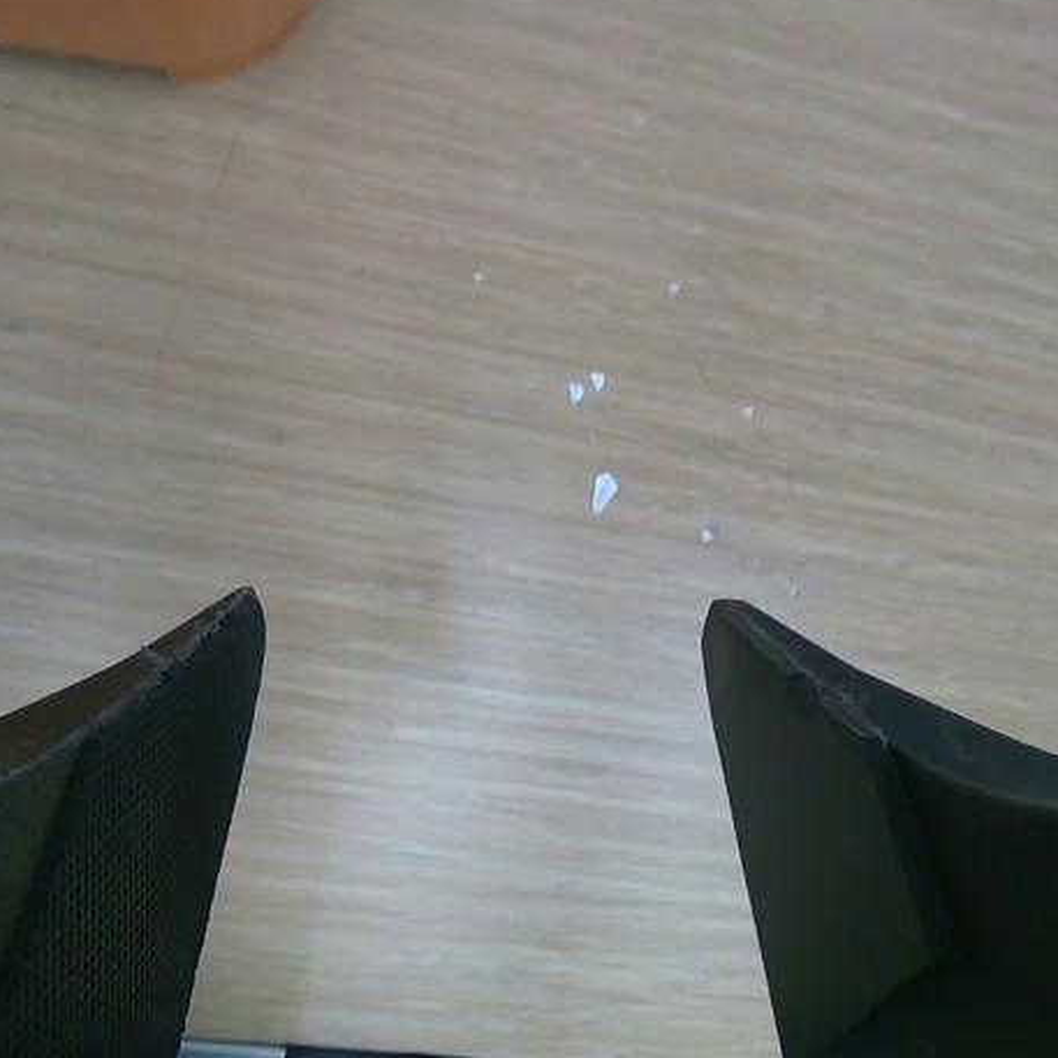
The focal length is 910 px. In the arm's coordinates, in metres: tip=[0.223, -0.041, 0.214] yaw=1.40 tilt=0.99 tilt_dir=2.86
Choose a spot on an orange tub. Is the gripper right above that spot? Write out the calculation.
Orange tub: at (181, 10)
Where the gripper would land: (404, 608)
Error right in the picture ≈ -0.081 m
Error up in the picture ≈ 0.197 m
Picture right, in the arm's axes = (cos(yaw), sin(yaw)) = (cos(1.40), sin(1.40)) = (0.170, 0.985)
Picture up, in the arm's axes = (-sin(yaw), cos(yaw)) = (-0.985, 0.170)
Move = error right * picture right + error up * picture up = -0.081 * (0.170, 0.985) + 0.197 * (-0.985, 0.170) = (-0.208, -0.046) m
Goal = tip + move = (0.223, -0.041) + (-0.208, -0.046) = (0.015, -0.087) m
Distance to move = sqrt((-0.208)^2 + (-0.046)^2) = 0.213 m
Lined up (within 0.02 m)? 0.213 >= 0.02, so no
